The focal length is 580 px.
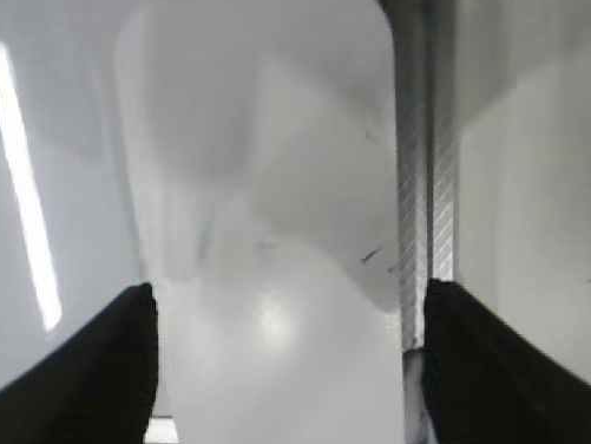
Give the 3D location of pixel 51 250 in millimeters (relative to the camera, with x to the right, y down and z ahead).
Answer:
(-77, 9, 183)

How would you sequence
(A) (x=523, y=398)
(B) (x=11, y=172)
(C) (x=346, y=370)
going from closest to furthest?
(A) (x=523, y=398) < (C) (x=346, y=370) < (B) (x=11, y=172)

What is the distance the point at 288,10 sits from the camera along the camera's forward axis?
4.99 inches

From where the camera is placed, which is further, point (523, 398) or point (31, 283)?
point (31, 283)

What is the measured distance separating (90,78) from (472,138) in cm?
10.7

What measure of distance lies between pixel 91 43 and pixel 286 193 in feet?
0.233

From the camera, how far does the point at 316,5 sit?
126 millimetres

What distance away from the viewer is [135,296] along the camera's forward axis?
0.108 metres

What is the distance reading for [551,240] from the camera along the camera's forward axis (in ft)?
0.553

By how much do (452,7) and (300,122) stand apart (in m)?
0.052

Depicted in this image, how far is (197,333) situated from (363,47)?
0.267ft

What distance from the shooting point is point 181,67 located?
131mm

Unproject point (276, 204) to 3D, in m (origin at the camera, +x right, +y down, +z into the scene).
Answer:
(-0.004, -0.004, 0.136)

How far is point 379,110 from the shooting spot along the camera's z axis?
12.8cm

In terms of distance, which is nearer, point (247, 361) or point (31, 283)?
point (247, 361)

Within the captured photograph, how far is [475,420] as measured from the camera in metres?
0.094

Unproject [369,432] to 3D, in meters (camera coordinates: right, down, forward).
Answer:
(0.020, 0.055, 0.156)

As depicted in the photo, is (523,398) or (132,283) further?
(132,283)

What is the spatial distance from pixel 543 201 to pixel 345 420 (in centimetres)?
8.2

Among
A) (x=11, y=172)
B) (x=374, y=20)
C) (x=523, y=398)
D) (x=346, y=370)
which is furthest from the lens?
(x=11, y=172)

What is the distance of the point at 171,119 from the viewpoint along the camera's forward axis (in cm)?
13.4

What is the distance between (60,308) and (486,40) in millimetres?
152

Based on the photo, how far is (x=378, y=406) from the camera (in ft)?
0.499
